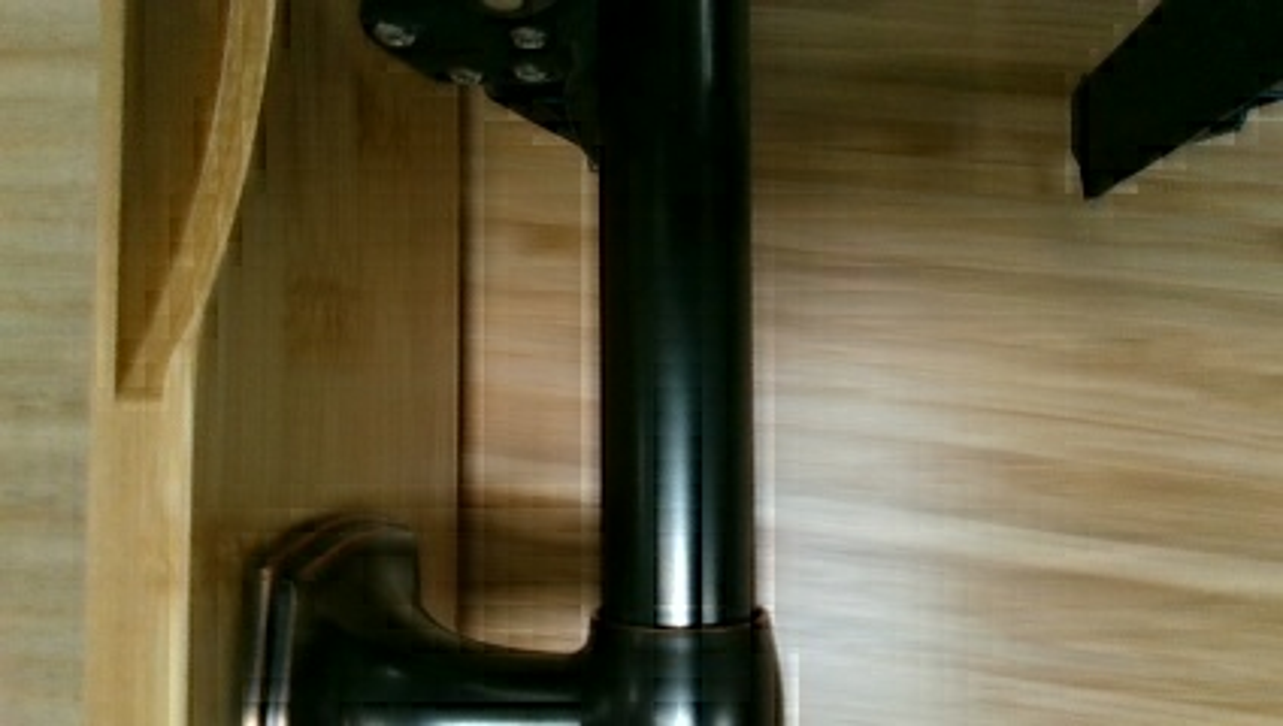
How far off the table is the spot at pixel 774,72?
around 0.0 cm
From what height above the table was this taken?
around 19.7 cm
